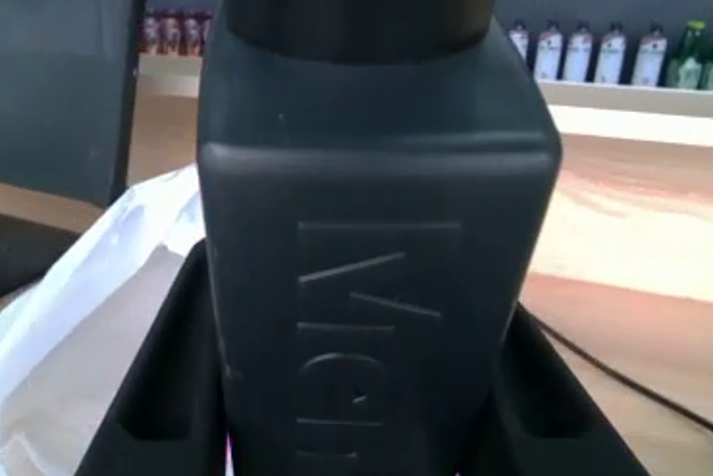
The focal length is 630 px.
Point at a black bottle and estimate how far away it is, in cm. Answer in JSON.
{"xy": [378, 166], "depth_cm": 5.6}
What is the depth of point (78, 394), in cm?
37.3
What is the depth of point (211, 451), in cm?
7.9
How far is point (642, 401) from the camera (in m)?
0.414
